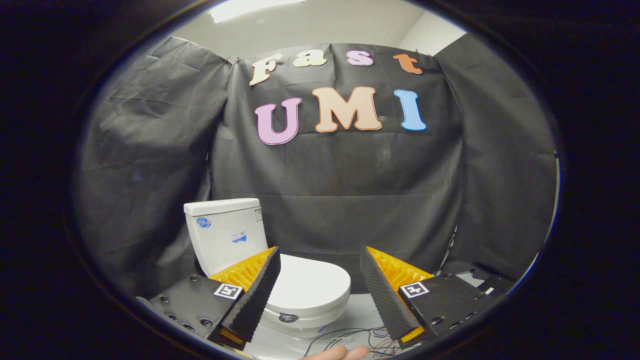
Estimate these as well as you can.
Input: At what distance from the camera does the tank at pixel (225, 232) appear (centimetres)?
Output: Roughly 52.6 centimetres.
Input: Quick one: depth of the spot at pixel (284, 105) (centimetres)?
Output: Roughly 82.0 centimetres from the viewpoint.
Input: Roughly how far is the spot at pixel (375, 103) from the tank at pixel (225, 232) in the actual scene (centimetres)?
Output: About 99.0 centimetres, straight-line.
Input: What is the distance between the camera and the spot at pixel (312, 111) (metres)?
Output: I'd say 0.790 metres.
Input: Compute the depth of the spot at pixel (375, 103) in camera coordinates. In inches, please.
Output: I'd say 29.2 inches.
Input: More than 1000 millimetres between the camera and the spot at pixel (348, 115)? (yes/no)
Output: no
